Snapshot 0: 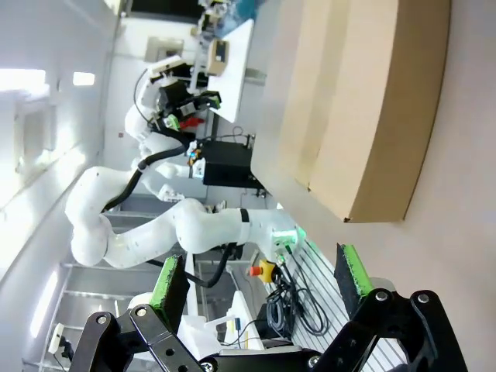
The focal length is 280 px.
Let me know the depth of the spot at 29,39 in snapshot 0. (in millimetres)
1720
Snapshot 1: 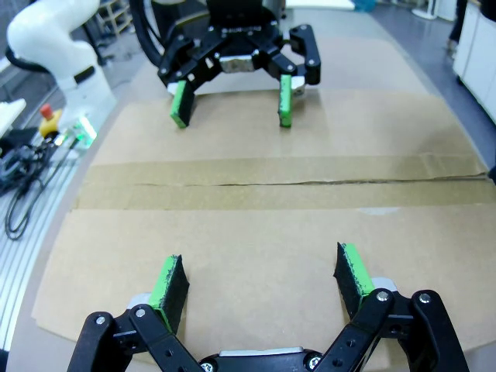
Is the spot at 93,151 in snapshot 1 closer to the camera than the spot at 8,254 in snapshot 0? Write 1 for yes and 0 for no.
1
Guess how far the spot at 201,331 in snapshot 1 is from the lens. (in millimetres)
133
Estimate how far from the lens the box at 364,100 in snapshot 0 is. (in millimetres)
296
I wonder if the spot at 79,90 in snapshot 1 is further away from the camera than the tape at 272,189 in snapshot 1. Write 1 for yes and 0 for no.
1
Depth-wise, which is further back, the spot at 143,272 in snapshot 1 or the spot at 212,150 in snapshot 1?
spot at 212,150 in snapshot 1
